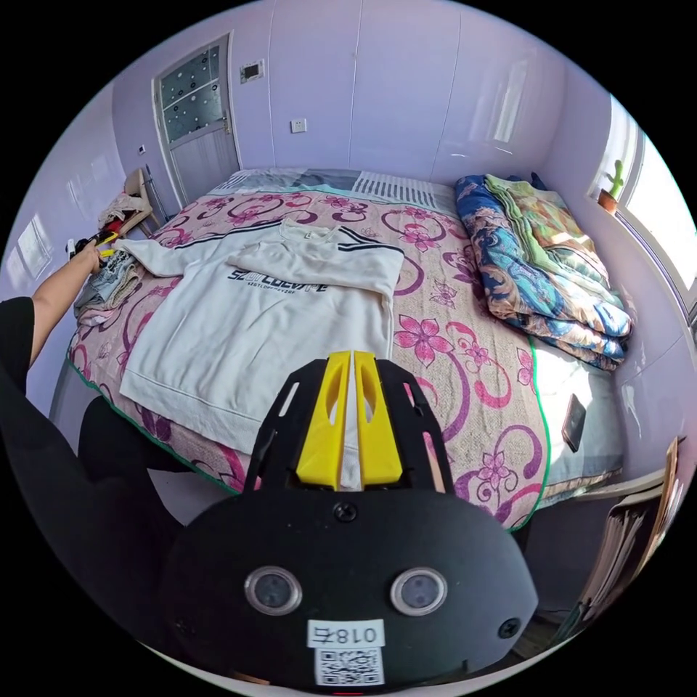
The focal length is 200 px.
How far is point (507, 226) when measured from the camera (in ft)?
1.583

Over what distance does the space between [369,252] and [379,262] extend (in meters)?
0.051

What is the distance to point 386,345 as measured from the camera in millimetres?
360

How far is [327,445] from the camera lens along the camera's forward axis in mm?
70

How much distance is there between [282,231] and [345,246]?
0.215 metres

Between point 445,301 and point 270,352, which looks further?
point 445,301

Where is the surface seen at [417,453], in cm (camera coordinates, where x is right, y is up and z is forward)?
(2.4, -3.4, 6.5)

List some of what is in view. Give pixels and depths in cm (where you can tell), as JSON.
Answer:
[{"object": "sleeve cuff", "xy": [130, 244]}, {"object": "floral bedspread", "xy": [465, 364], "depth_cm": 36.7}, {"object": "folded jeans", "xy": [116, 279]}, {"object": "white long sleeve", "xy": [268, 312], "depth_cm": 38.5}]

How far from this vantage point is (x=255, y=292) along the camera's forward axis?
0.412m

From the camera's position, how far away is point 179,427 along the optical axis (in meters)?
0.274

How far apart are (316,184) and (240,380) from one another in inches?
39.10

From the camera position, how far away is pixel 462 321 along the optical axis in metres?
0.422

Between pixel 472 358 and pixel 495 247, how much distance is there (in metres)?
0.360

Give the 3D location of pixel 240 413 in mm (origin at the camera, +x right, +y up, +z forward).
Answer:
(-170, -87, 283)

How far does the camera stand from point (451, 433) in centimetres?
30.0

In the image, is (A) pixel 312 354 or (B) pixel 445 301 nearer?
(A) pixel 312 354

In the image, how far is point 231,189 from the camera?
776 mm

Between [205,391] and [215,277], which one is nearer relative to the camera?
[205,391]
